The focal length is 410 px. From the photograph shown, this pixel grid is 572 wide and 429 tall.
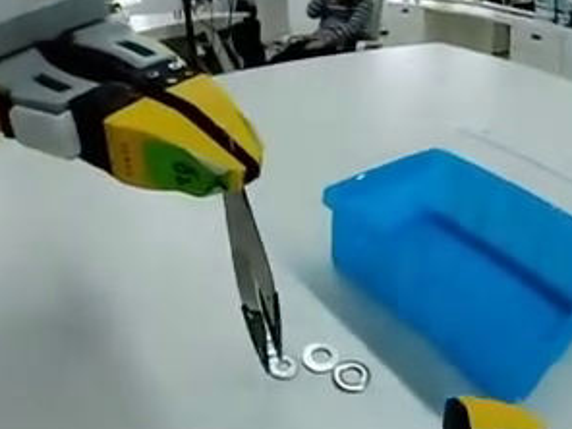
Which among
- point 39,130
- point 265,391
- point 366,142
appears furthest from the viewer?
point 366,142

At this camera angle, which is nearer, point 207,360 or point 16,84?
point 16,84

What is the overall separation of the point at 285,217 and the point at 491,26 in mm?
3463

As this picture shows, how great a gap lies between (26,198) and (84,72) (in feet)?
0.90

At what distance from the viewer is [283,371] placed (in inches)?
7.78

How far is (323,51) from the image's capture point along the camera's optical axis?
2.10 m

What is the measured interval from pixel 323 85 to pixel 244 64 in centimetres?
195.5

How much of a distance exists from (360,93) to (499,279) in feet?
1.39

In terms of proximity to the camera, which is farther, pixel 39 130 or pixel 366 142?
pixel 366 142

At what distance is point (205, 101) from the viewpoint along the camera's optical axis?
0.462 feet

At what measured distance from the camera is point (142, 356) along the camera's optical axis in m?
0.20

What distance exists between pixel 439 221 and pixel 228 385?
203mm

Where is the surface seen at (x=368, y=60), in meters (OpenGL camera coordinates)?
(0.186, 0.328, -0.828)

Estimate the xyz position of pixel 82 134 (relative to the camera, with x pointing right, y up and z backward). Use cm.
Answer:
(-7.2, 2.9, -13.1)

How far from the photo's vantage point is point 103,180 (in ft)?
1.27

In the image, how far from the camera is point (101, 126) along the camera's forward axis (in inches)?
4.89

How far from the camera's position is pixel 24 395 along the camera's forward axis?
172mm

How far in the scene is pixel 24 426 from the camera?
0.15 meters

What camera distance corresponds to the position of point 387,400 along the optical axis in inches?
7.09

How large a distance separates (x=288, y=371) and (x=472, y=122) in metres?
0.44

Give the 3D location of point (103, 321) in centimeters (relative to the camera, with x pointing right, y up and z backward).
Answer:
(-10.9, -6.6, -22.4)

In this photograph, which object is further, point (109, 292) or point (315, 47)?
point (315, 47)

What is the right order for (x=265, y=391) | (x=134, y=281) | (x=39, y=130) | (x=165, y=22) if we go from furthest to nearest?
(x=165, y=22)
(x=134, y=281)
(x=265, y=391)
(x=39, y=130)
